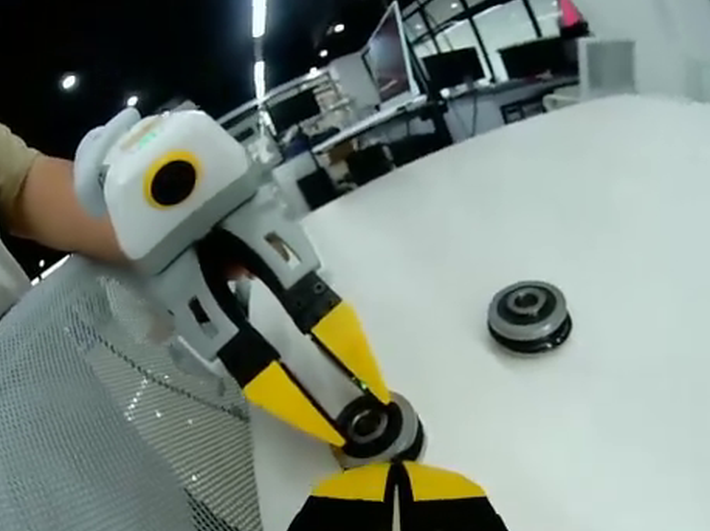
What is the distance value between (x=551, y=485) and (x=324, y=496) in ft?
0.276

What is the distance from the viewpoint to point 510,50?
2.424 meters

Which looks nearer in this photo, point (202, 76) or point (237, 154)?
point (237, 154)

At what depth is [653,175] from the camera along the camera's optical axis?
230mm

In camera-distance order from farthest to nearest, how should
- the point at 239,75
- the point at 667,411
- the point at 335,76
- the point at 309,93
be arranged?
1. the point at 335,76
2. the point at 239,75
3. the point at 309,93
4. the point at 667,411

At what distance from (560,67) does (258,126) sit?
397.2 cm

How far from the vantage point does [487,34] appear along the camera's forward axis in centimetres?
286.5

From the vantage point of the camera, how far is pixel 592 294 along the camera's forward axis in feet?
0.503

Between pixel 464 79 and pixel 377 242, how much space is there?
2.467 m

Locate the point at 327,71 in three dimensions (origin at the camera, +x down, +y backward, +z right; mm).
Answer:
(-2908, -4297, -489)

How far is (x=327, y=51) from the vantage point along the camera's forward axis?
411.1cm

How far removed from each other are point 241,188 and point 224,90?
4.784m

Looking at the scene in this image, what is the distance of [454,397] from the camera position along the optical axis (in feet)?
0.473

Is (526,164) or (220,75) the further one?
(220,75)

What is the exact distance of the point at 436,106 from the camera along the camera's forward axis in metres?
0.718

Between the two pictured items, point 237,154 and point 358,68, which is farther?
point 358,68

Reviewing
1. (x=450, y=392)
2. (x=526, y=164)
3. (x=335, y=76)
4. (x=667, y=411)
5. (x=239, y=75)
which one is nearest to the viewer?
(x=667, y=411)

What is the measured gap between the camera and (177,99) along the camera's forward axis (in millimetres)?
3358

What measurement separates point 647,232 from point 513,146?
0.359 m

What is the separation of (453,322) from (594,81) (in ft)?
5.291

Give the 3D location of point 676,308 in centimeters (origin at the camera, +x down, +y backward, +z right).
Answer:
(1.8, -11.1, 17.1)

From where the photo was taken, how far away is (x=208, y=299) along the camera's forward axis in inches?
5.53

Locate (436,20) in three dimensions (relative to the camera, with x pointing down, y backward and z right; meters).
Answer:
(-3.268, -3.331, 0.914)
